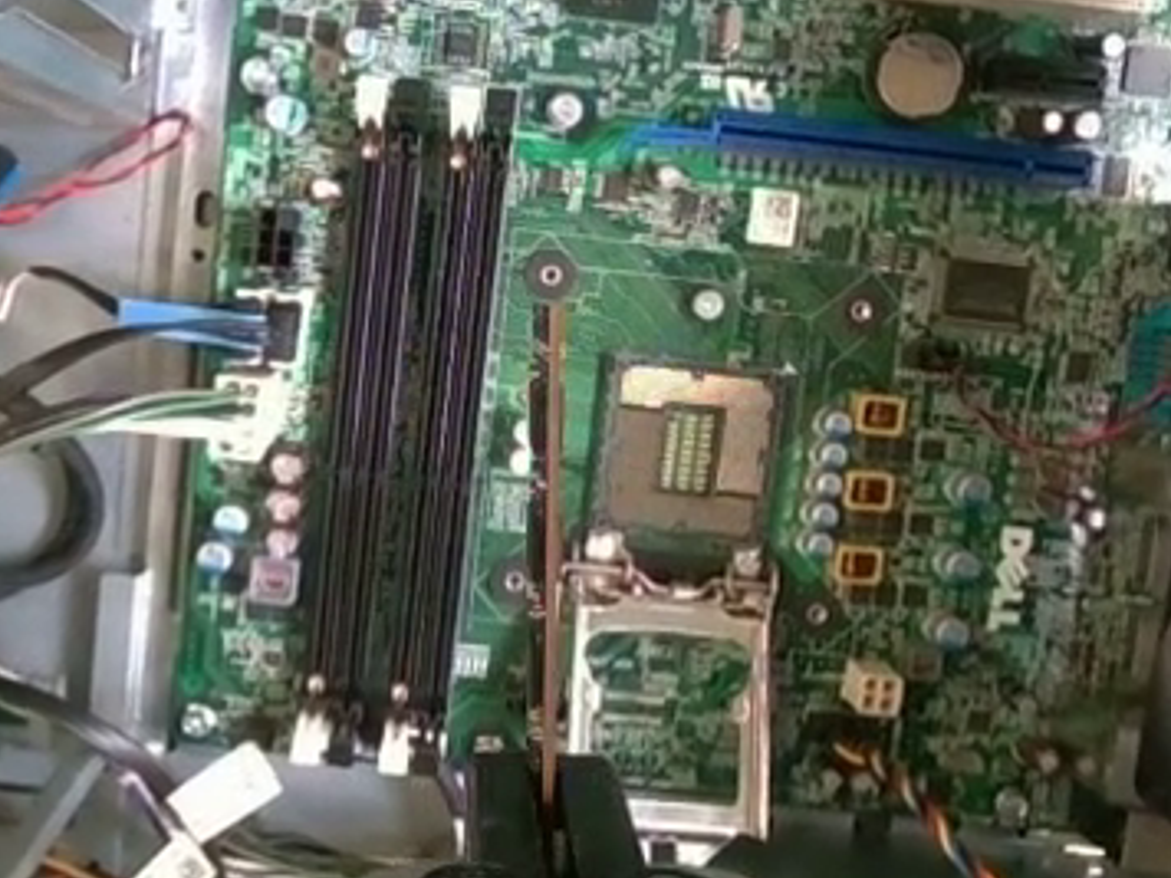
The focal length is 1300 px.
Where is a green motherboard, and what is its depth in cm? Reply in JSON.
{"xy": [722, 149], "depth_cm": 30.8}
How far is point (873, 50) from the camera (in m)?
0.306
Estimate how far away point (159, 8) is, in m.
0.315
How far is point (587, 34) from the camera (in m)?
0.305
